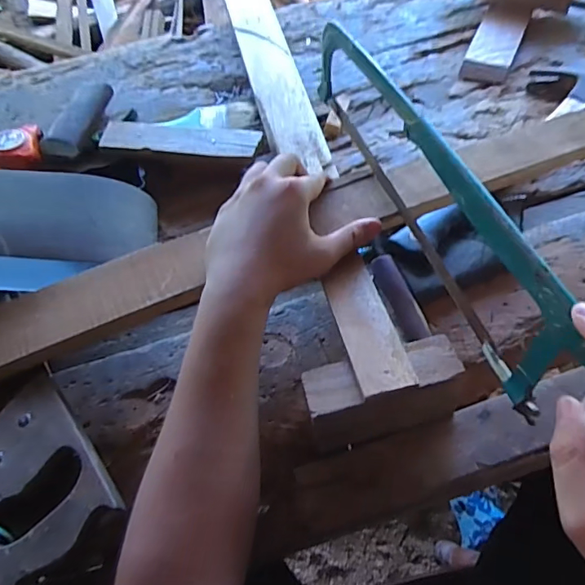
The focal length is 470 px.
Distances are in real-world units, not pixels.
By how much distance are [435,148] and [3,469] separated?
1.293 feet

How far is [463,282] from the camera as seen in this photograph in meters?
0.44

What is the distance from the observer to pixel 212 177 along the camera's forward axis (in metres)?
0.60

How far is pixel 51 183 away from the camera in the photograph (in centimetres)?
46.2

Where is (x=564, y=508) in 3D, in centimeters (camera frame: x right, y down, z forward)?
(13.6, 10.8, 22.4)

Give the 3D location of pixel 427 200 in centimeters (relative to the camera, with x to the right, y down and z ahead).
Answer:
(11.9, -8.0, 41.2)

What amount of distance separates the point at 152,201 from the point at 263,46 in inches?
10.36

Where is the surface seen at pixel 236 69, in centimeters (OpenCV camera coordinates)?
(-7.4, -29.3, 63.9)

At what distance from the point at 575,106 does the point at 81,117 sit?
55.9 centimetres

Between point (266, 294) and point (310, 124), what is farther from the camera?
point (310, 124)

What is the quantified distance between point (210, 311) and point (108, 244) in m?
0.17

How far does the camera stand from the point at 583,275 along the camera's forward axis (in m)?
0.43

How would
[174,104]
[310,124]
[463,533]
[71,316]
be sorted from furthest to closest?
[463,533], [174,104], [310,124], [71,316]

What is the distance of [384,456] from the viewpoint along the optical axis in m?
0.37

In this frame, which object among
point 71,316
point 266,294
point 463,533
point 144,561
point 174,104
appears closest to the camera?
point 144,561

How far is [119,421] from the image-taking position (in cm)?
41.0

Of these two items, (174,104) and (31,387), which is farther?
(174,104)

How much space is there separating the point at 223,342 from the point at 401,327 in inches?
6.72

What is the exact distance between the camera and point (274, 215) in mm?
363

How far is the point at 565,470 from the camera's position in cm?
22.8

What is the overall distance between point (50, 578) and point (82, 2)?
1.53 meters

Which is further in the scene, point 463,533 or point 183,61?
point 463,533

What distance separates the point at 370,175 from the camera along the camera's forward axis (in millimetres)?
441
